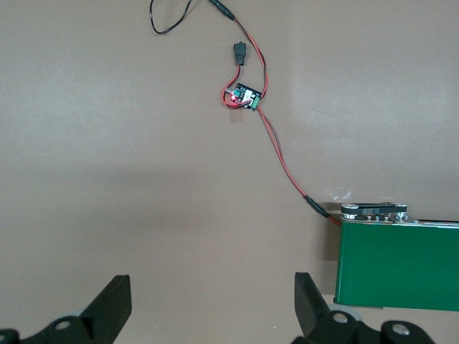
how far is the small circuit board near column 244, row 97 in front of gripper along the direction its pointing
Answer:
About 35.2 cm
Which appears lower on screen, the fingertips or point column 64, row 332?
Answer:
Point column 64, row 332
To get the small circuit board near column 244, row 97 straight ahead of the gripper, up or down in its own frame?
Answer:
Up
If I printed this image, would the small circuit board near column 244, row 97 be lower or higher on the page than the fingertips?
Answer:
Higher
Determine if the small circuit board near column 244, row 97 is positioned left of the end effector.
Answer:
No
